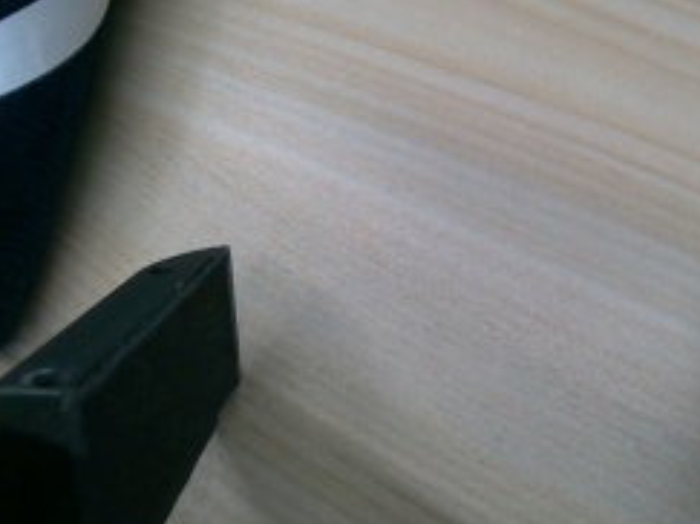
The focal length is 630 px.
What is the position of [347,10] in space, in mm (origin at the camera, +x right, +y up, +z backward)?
(0, 56, -139)

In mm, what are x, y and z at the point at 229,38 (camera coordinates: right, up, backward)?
(-26, 49, -140)

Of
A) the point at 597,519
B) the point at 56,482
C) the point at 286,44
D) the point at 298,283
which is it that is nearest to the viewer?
the point at 56,482

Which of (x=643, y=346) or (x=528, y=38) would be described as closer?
(x=643, y=346)

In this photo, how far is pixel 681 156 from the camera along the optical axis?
113 millimetres

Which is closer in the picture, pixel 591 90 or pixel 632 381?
pixel 632 381

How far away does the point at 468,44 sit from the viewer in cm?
13.1

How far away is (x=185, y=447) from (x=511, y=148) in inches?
3.08

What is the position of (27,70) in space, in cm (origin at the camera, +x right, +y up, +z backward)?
(-6.1, 3.7, -12.9)

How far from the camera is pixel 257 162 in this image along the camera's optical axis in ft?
0.413

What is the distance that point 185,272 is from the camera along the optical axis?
83mm

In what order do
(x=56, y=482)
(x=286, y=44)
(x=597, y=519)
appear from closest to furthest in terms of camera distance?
(x=56, y=482), (x=597, y=519), (x=286, y=44)

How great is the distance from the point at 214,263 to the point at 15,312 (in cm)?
6.1

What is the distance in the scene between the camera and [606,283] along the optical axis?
0.106m

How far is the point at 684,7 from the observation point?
0.416ft

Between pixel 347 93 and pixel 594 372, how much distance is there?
0.074 meters

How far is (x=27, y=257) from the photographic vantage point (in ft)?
0.422

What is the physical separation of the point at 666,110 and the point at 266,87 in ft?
0.271

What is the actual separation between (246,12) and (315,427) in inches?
3.64

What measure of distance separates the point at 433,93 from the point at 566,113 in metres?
0.027

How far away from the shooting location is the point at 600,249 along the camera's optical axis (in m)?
0.109

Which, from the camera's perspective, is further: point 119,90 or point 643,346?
point 119,90

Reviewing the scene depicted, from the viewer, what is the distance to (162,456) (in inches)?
2.97
